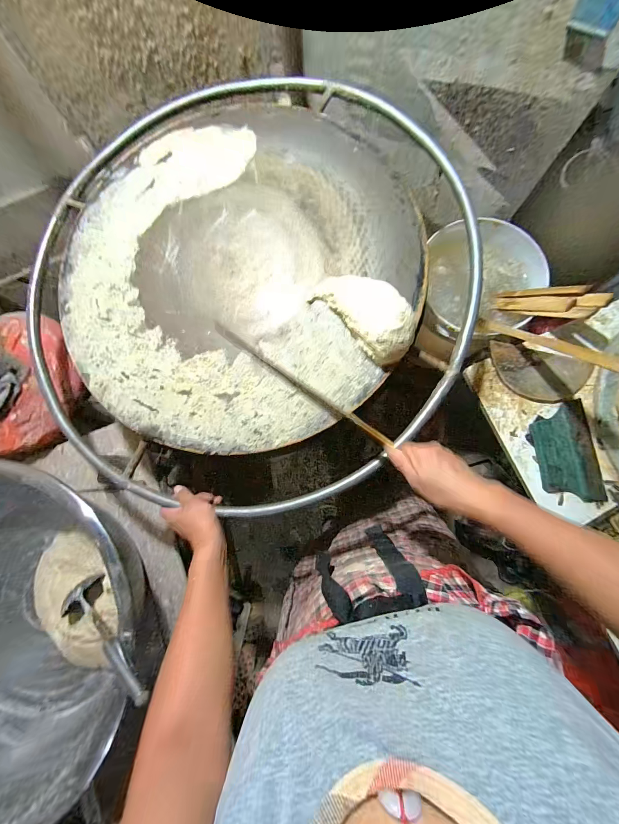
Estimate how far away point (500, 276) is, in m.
0.680
